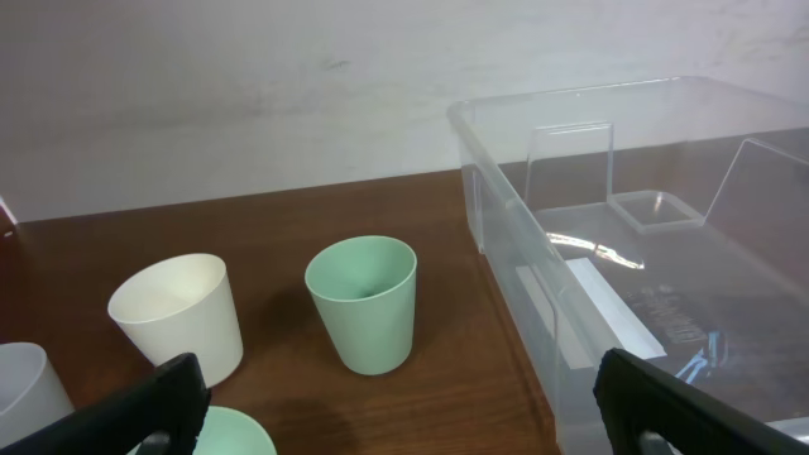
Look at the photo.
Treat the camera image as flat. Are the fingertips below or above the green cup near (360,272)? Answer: The fingertips appear below the green cup near (360,272) in the camera image.
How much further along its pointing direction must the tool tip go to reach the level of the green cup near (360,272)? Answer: Around 21.0 centimeters to go.
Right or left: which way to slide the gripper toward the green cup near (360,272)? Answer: Left for the green cup near (360,272).
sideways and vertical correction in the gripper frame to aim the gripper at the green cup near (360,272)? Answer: Shift 3.6 centimeters to the left and 10.5 centimeters down.
